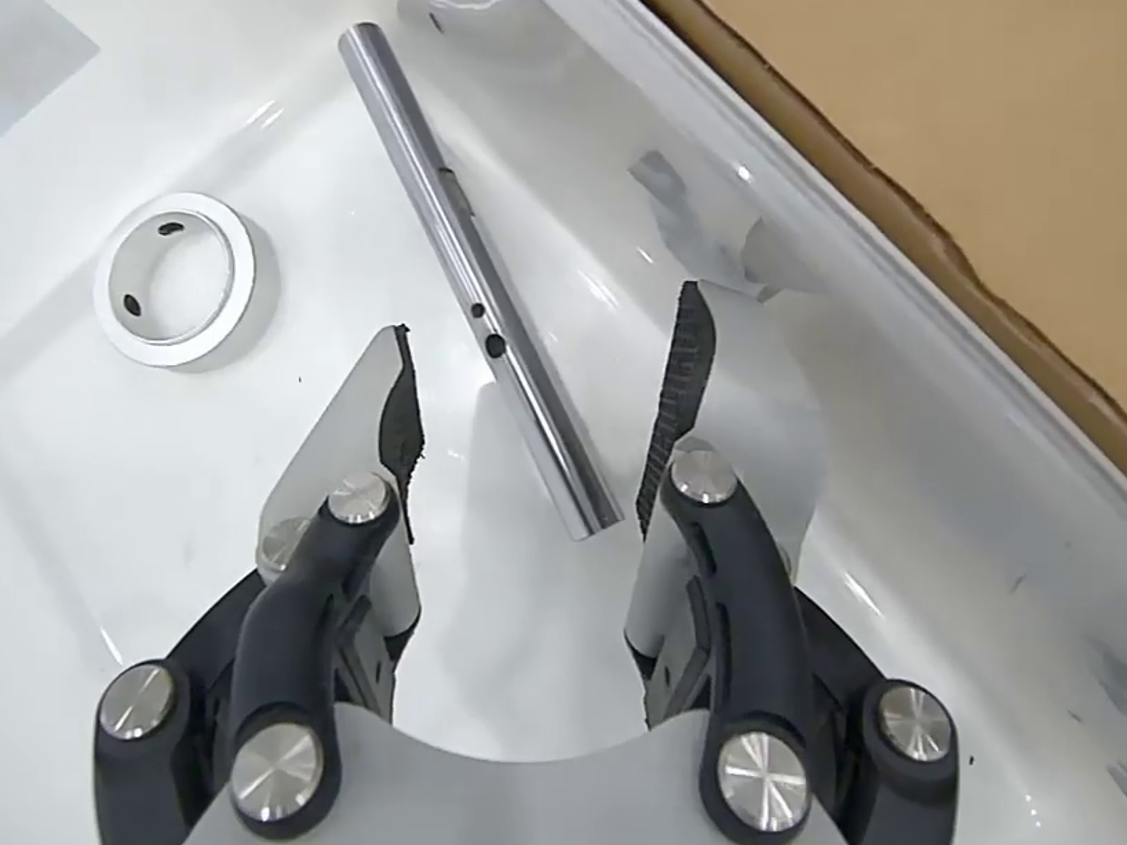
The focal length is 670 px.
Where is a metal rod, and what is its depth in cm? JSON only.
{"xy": [551, 436], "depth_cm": 17.1}
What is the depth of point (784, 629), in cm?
7.0
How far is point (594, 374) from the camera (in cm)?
17.3
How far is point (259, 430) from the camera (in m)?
0.185
